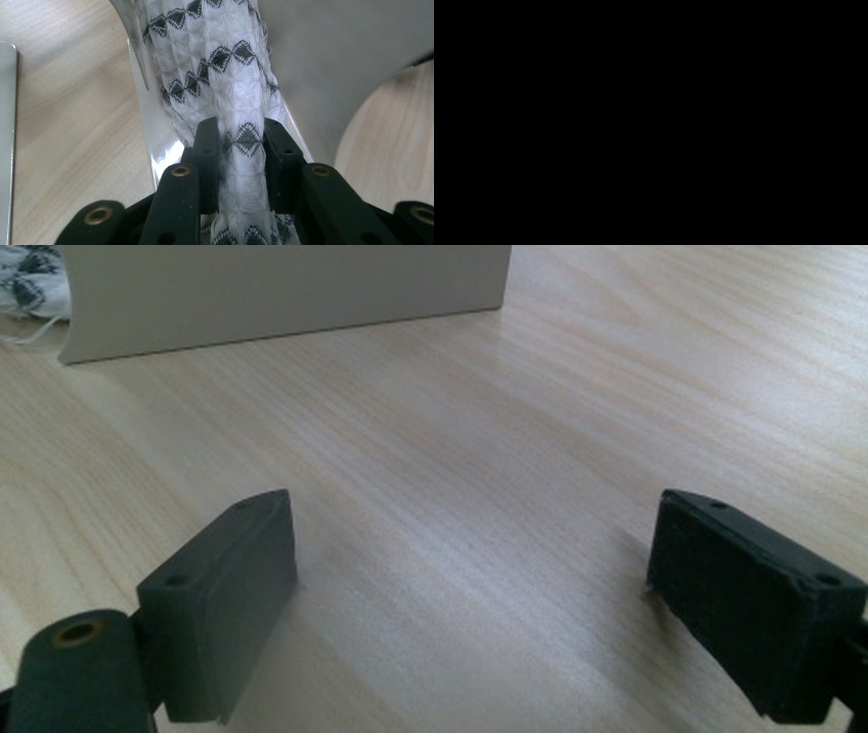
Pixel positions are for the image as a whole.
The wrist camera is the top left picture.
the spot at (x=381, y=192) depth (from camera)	4.7 inches
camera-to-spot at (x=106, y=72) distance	5.3 inches
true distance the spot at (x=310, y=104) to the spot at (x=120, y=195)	4.1 inches
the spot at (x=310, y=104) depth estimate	4.5 inches
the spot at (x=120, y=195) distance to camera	4.1 inches
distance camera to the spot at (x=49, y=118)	4.6 inches
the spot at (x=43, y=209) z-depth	3.9 inches
